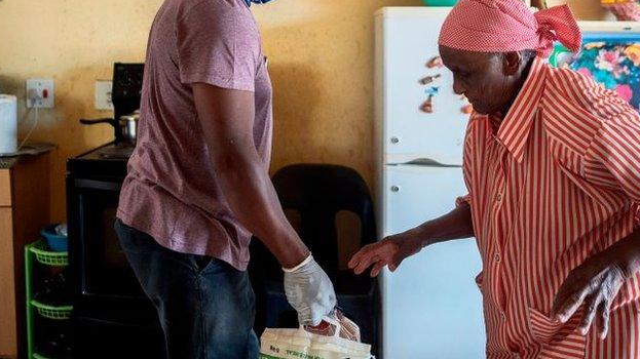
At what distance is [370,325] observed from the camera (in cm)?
312

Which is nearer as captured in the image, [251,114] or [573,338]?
[573,338]

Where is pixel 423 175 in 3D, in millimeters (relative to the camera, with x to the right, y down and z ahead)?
(342, -12, 3025)

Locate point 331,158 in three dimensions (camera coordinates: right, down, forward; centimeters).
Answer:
(4, -8, 359)

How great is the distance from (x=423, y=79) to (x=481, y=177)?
1449 millimetres

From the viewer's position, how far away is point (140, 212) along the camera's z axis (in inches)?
72.4

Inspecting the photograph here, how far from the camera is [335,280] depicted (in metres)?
3.27

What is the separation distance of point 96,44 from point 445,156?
4.84 feet

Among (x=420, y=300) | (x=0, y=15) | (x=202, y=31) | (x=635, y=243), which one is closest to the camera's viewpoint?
(x=635, y=243)

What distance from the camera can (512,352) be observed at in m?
1.52

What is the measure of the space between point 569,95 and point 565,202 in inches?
6.5

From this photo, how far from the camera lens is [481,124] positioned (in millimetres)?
1563

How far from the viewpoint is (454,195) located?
304cm

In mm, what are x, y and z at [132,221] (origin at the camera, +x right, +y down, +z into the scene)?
(-369, 81, 1847)

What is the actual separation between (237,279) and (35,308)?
1833 mm

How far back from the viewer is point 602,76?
340 cm

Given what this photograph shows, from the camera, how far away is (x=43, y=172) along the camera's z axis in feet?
12.1

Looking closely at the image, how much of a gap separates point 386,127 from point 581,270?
69.8 inches

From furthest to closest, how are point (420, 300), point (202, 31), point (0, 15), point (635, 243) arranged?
1. point (0, 15)
2. point (420, 300)
3. point (202, 31)
4. point (635, 243)

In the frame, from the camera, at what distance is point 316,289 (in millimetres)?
1834

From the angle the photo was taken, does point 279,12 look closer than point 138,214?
No

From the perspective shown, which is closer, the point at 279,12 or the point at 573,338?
the point at 573,338

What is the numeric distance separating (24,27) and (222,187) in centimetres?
220
